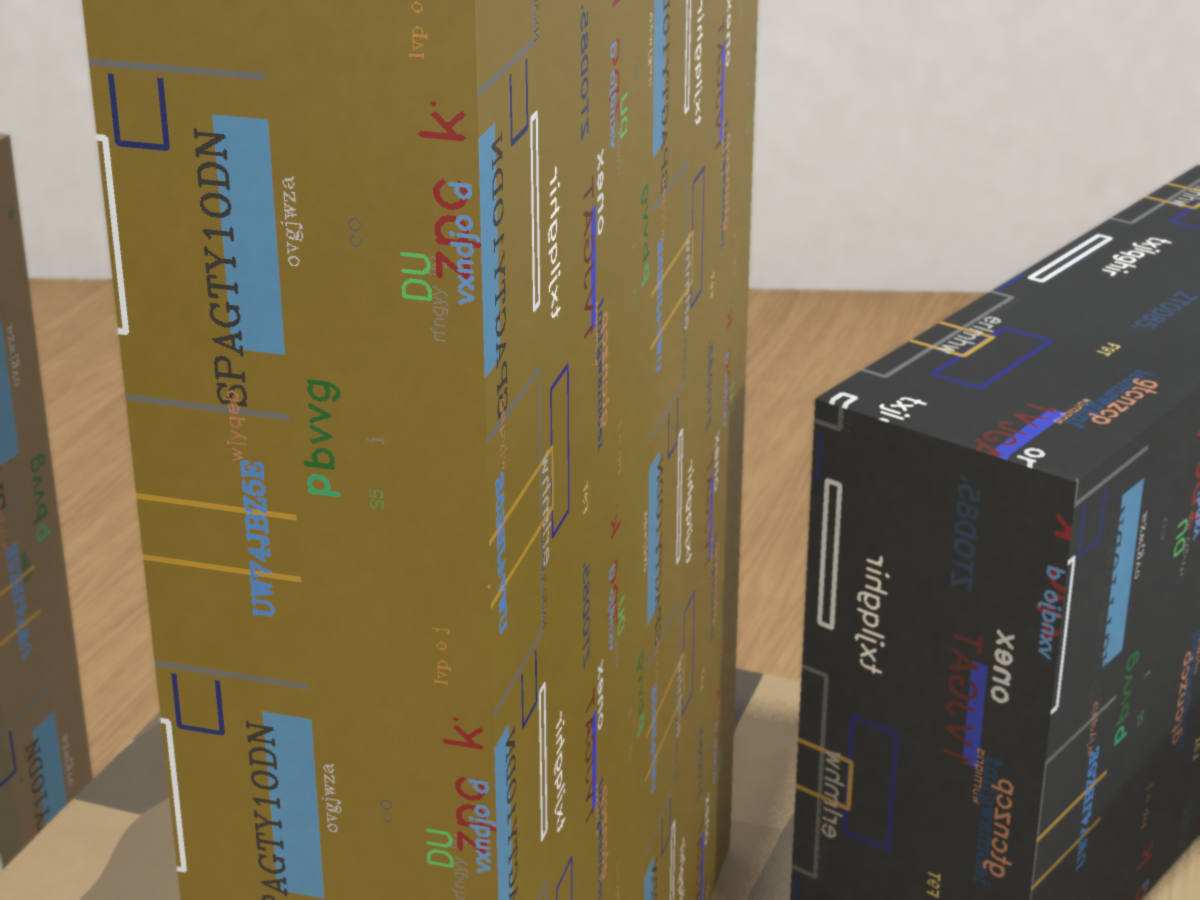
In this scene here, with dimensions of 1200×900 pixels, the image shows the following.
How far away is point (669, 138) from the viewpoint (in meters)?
0.395

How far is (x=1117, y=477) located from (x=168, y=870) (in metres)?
0.263

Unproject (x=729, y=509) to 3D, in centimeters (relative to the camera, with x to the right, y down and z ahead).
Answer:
(3.0, 1.4, 50.1)

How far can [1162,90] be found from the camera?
2.800m

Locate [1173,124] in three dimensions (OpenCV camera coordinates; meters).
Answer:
(0.747, -0.424, 2.820)

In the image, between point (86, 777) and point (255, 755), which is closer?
point (255, 755)

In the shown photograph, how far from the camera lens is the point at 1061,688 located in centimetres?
45.5

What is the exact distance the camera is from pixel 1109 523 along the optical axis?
45.0 centimetres

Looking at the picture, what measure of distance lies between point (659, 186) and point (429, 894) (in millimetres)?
133

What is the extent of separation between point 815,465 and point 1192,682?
0.122 m

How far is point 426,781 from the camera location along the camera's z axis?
33.6 cm

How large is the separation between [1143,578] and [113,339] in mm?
2442

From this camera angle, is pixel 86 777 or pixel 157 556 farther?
pixel 86 777

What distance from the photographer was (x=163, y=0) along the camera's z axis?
0.289 m

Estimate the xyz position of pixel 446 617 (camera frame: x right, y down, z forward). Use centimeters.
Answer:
(-2.3, 2.5, 32.1)

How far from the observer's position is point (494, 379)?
30.6 cm

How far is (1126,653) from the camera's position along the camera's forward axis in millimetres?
481

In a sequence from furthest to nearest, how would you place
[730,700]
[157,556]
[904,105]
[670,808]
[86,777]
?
[904,105], [86,777], [730,700], [670,808], [157,556]

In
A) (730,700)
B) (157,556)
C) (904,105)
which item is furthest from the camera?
(904,105)

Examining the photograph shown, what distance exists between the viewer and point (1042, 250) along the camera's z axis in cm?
290.5

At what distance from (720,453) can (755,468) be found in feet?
6.546

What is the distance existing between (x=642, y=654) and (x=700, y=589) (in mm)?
54
